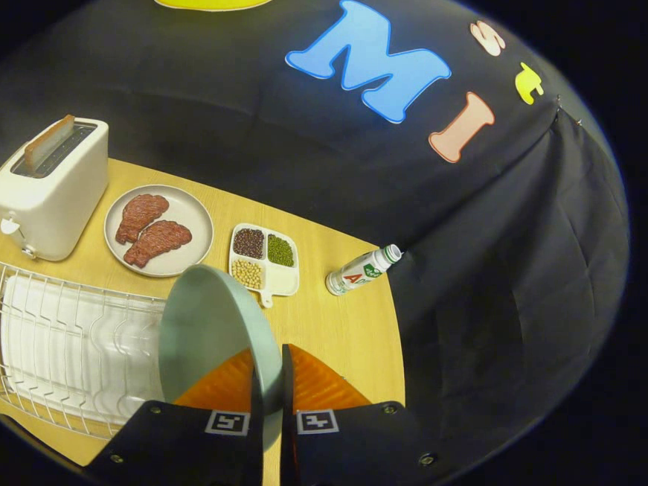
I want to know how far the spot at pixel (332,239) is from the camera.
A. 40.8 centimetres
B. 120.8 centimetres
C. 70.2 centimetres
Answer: C
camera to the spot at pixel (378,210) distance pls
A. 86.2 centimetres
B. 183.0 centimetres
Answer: A
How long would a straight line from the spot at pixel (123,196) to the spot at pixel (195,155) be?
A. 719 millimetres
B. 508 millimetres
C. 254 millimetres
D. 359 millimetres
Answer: C
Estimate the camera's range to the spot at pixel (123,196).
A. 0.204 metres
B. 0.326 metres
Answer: B
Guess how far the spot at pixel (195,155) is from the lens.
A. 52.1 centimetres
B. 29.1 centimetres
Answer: A
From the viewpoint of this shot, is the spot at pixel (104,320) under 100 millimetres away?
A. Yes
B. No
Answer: B
